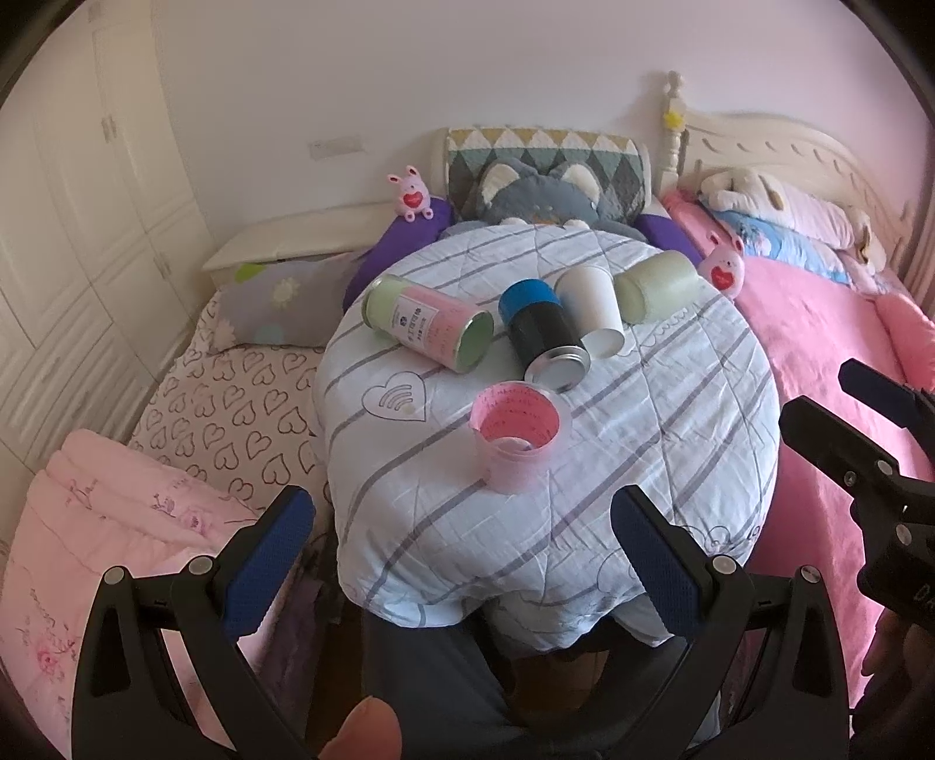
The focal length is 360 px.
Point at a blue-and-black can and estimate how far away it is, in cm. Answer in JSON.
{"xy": [547, 344], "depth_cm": 30.6}
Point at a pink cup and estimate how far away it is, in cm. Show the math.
Location: (520, 423)
Endpoints: (488, 483), (536, 386)
Size in the image = sqrt((536 - 488)**2 + (483 - 386)**2) = 108 px
Real size ~ 8.2 cm
Depth = focal length * real size / size in the image = 360 * 8.2 / 108 = 27.3 cm
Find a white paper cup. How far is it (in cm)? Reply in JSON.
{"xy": [585, 291], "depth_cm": 35.5}
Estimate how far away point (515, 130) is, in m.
1.016
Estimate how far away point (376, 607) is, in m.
0.330
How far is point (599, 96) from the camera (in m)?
0.903
